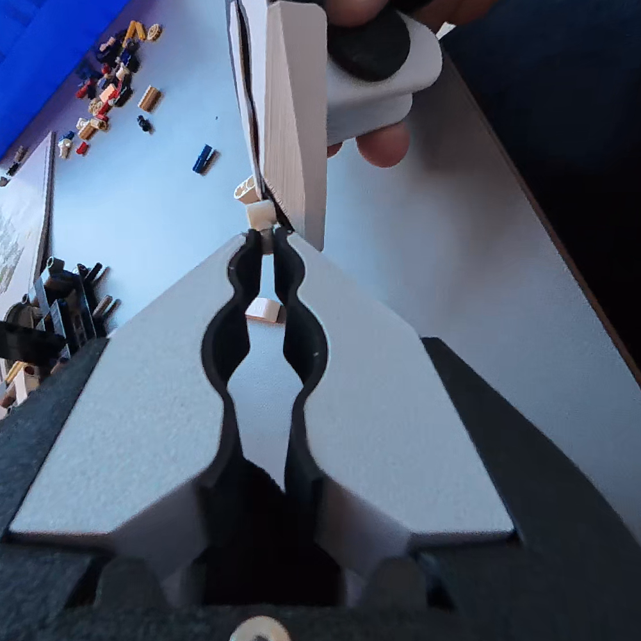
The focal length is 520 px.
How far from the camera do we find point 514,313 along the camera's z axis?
15.4 centimetres

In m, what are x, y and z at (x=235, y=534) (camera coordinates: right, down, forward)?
(-0.030, 0.071, 0.175)

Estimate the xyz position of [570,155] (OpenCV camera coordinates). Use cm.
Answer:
(12.2, -8.3, 26.6)

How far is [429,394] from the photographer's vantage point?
0.287ft

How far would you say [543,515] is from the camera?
71mm

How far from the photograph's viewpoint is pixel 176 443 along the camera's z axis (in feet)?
0.246

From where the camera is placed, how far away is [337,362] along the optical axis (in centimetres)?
9.2

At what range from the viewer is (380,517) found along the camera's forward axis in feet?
0.224

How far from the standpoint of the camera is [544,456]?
0.259 feet

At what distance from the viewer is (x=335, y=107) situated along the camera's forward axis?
0.479 feet

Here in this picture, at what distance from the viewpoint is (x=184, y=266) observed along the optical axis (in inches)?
10.16
